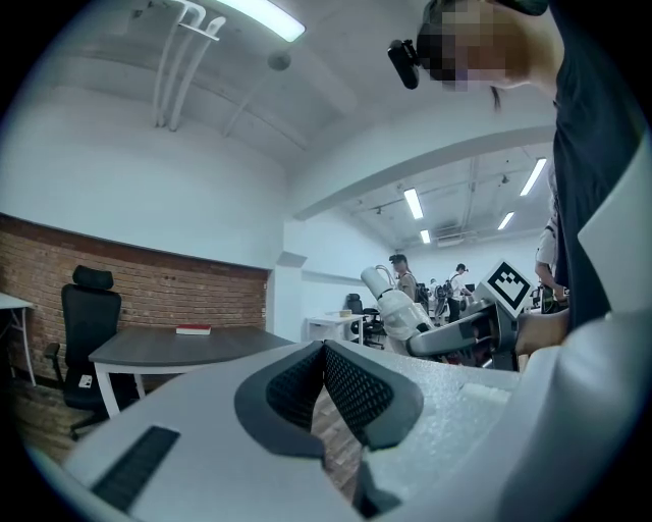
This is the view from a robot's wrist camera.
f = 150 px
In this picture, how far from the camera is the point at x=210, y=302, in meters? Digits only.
1.39

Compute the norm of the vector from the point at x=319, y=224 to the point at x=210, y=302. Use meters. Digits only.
2.11

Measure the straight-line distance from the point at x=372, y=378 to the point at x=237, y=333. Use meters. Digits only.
1.49

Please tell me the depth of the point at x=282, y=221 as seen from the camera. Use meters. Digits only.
1.93

